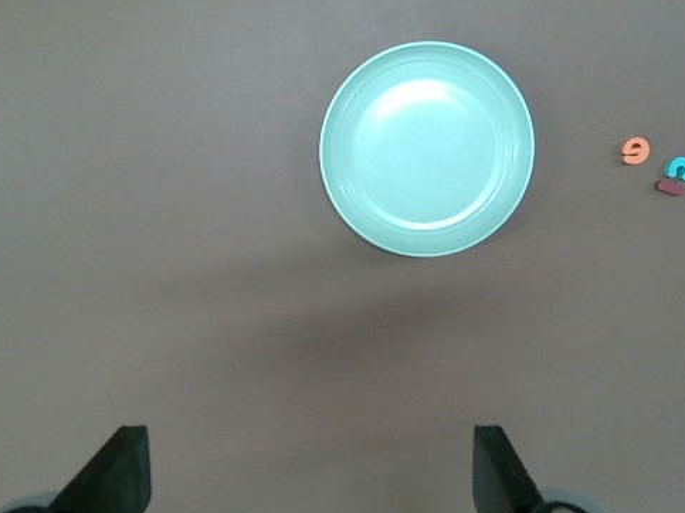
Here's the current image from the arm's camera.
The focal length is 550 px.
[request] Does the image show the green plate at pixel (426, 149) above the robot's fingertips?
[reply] Yes.
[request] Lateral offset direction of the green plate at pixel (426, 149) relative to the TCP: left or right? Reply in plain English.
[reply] Relative to the gripper, the green plate at pixel (426, 149) is on the right.
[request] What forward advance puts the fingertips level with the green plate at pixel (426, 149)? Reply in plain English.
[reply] The green plate at pixel (426, 149) lies ahead of the gripper tips, along the gripper axis, by 372 mm.
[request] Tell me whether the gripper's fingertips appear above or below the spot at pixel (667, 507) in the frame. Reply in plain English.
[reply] In the frame, the gripper's fingertips are above the spot at pixel (667, 507).
